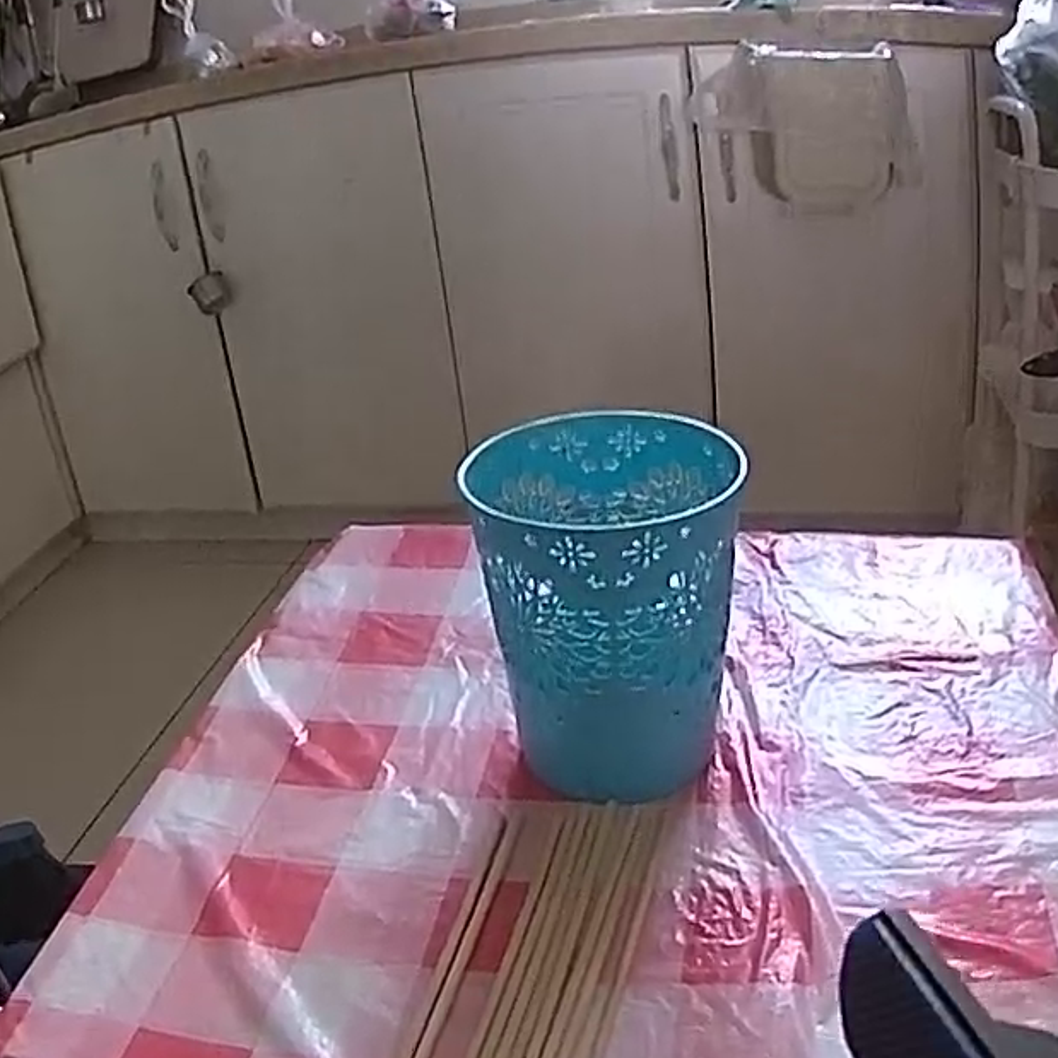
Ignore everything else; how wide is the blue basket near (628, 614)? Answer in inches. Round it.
4 in
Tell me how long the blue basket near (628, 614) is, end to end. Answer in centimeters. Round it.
19 cm
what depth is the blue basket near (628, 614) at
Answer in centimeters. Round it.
44 cm
